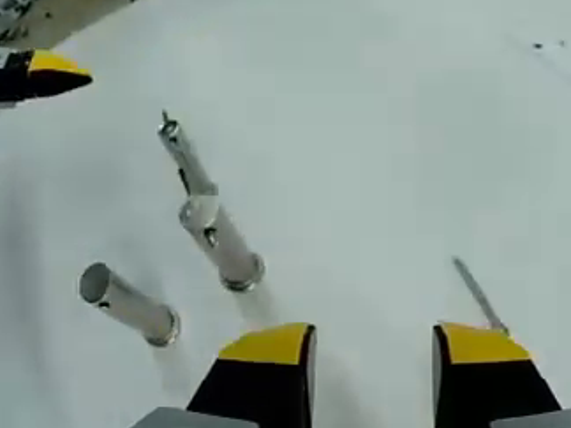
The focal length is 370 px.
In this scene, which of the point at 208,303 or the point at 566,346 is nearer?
the point at 566,346

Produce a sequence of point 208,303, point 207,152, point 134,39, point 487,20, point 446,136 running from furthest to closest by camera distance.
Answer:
1. point 134,39
2. point 487,20
3. point 207,152
4. point 446,136
5. point 208,303

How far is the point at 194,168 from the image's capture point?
0.222 metres

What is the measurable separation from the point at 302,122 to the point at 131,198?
0.140m

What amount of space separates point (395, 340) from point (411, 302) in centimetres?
2.3

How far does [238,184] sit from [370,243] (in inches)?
3.82

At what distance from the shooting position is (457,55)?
28.3cm

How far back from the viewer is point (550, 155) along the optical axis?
0.208m

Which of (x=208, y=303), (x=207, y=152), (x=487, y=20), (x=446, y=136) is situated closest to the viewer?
(x=208, y=303)

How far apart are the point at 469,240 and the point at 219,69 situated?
10.39 inches

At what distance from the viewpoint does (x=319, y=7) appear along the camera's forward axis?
1.205 ft

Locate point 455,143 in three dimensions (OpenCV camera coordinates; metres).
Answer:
(0.115, -0.047, 0.232)

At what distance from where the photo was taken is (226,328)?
19.7cm

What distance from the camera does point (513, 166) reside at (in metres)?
0.212

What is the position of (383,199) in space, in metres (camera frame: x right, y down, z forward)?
(0.059, -0.008, 0.220)

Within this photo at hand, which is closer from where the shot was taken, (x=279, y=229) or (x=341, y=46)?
(x=279, y=229)

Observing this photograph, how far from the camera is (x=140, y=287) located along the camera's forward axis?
22.0cm

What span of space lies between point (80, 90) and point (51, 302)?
257mm

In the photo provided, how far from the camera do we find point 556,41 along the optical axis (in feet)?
0.900

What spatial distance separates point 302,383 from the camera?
0.083 m

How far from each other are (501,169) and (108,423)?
291 mm

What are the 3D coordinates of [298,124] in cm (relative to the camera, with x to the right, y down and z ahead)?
(0.9, -6.6, 26.9)

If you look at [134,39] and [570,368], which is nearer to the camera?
[570,368]
